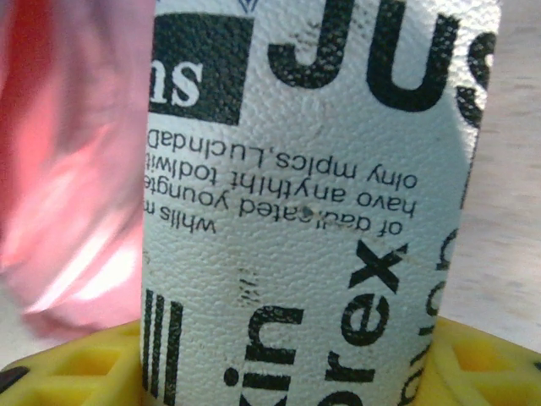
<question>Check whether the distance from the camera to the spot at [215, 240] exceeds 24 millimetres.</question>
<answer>yes</answer>
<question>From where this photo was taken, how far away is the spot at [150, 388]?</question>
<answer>around 66 millimetres</answer>
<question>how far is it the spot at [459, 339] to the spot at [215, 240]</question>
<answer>around 57 millimetres</answer>
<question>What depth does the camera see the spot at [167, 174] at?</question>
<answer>around 55 millimetres</answer>
